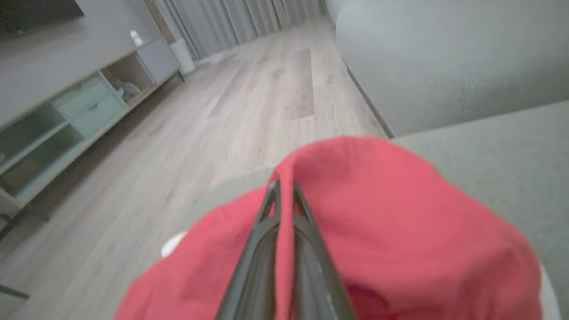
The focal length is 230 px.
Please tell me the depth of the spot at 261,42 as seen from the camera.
I'd estimate 2872 millimeters.

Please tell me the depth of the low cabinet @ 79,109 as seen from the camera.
I'd estimate 1460 millimeters.

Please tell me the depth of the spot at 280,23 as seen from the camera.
I'd estimate 3142 millimeters.

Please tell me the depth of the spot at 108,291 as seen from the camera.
I'd estimate 714 millimeters.

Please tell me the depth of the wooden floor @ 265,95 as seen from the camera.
I'd estimate 1541 millimeters.

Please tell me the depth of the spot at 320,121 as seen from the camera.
I'd estimate 1079 millimeters.

